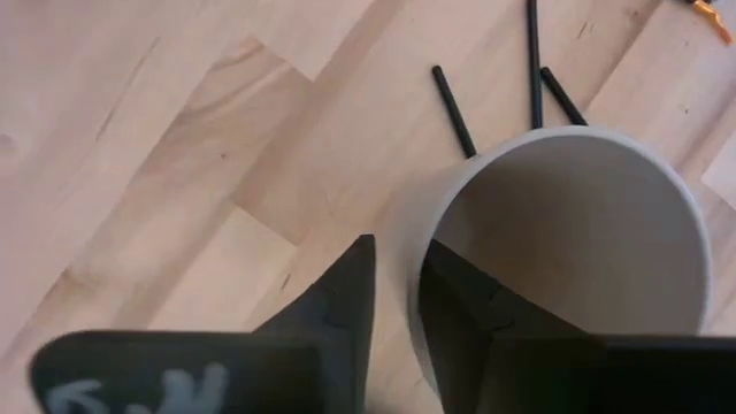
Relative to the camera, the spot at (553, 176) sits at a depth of 129 millimeters.
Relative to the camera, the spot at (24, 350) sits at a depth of 192 millimeters.
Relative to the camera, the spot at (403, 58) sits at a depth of 207 millimeters.
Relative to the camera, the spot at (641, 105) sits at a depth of 229 millimeters.
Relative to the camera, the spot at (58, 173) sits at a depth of 188 millimeters.
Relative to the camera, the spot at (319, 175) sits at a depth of 206 millimeters.
